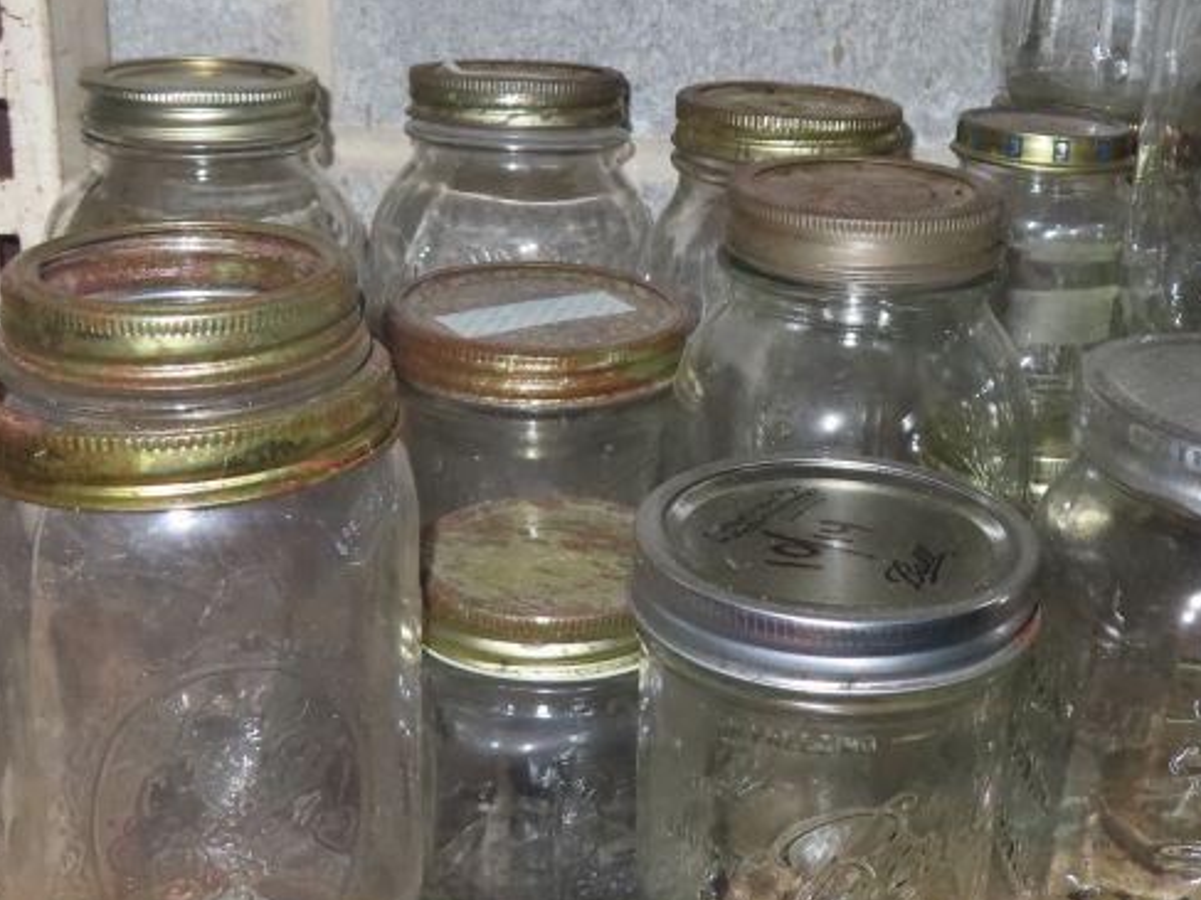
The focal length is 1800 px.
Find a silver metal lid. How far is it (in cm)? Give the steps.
Location: (832, 578)
Edge pixels: (639, 563), (1029, 588)
Size in the image = √((1029 - 639)² + (588 - 563)²) = 391 px
True size ≈ 8.3 cm
Distance = focal length × true size / size in the image = 1800 × 8.3 / 391 = 38.2 cm
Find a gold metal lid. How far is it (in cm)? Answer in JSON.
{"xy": [176, 371], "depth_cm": 35.6}
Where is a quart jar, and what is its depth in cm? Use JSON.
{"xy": [198, 625], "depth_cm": 41.4}
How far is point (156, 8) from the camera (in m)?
0.604
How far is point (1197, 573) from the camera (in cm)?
40.6
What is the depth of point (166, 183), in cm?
54.1
